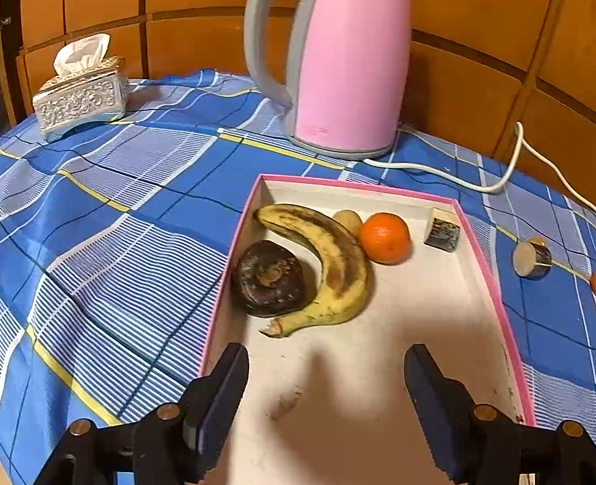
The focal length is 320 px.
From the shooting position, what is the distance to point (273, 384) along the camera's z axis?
17.1 centimetres

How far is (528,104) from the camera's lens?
14.71 inches

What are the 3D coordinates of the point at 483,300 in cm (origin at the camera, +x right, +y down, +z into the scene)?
(13.8, 4.2, 20.5)

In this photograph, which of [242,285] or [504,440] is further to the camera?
[242,285]

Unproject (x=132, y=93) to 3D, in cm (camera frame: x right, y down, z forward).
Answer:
(-34.0, -30.5, 53.2)

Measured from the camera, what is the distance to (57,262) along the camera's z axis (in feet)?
0.682

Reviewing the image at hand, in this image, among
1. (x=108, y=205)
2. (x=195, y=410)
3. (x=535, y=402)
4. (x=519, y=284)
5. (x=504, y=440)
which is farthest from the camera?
(x=108, y=205)

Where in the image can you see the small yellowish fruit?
[347, 220]

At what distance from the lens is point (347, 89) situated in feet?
0.992

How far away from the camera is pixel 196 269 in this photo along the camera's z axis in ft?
0.765

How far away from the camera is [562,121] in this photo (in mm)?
356

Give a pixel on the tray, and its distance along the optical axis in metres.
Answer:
(397, 318), 0.210 metres

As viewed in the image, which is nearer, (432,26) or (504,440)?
(504,440)

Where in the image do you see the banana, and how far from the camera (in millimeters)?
[328, 266], 213 millimeters

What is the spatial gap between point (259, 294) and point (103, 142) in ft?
1.245

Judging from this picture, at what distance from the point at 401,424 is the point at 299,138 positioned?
0.311m

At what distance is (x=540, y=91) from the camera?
0.351m

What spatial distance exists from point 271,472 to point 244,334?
0.287ft

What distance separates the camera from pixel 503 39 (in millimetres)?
327

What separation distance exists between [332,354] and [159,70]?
71.0 cm
